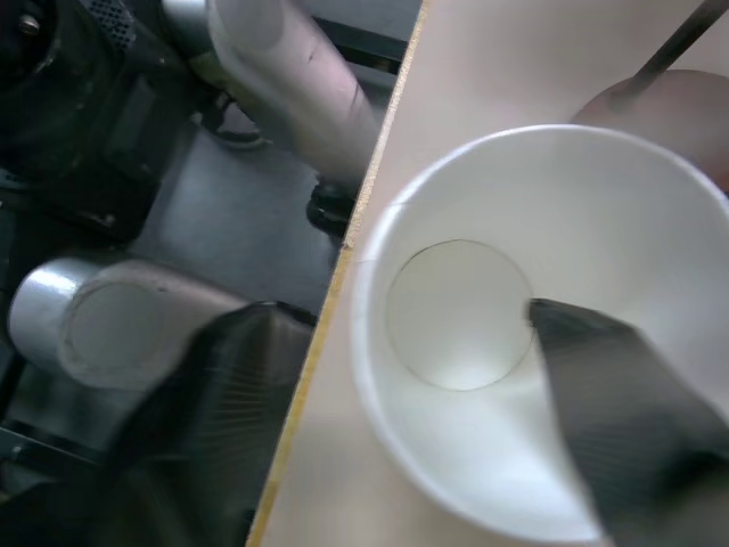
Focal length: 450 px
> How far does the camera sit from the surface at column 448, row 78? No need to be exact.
Around 18 centimetres
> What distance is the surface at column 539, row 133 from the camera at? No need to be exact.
Around 9 centimetres
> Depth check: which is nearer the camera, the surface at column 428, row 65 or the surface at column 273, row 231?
The surface at column 428, row 65
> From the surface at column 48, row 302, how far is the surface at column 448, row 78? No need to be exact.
Around 26 centimetres
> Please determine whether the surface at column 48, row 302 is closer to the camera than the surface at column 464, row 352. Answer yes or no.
No
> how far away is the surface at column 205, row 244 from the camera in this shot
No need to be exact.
Around 96 centimetres
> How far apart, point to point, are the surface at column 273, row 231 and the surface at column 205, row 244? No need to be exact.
Around 15 centimetres
